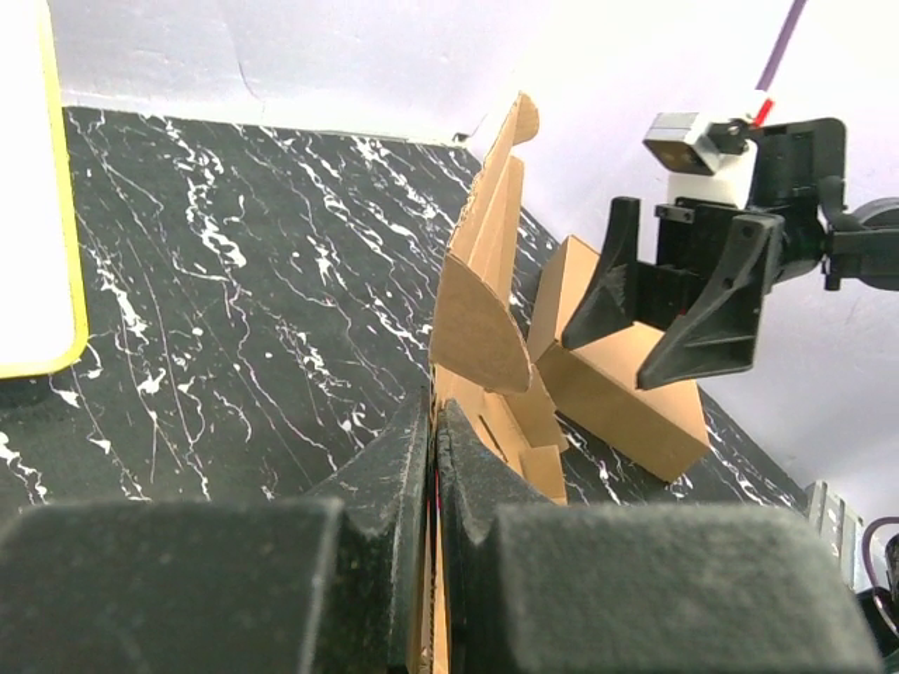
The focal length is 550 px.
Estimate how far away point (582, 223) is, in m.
0.865
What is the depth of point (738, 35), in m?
0.702
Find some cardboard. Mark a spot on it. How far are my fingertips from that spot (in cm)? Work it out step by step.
Where the fingertips would meet: at (432, 411), depth ≈ 14.9 cm
Cardboard: at (656, 427), depth ≈ 51.0 cm
Forward = object depth - fingertip depth = 51.0 - 14.9 = 36.1 cm
Right of the fingertips ≈ 20.4 cm
Down from the fingertips ≈ 6.2 cm
Distance = √(forward² + right² + down²) = √(36.1² + 20.4² + 6.2²) = 41.9 cm
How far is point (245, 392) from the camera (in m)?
0.354
